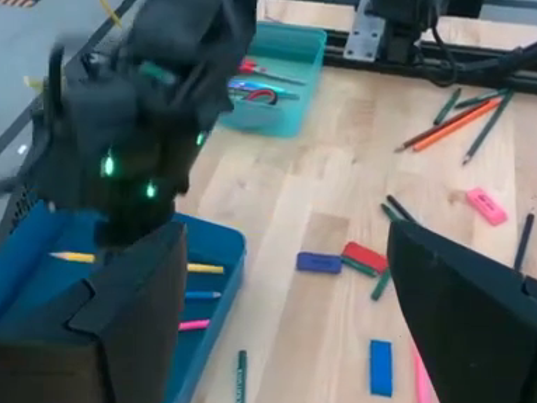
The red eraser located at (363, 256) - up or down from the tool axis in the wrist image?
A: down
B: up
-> A
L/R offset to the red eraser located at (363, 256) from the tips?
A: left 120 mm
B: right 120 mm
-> B
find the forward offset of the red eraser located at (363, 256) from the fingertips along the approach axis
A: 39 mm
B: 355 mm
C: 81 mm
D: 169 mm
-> B
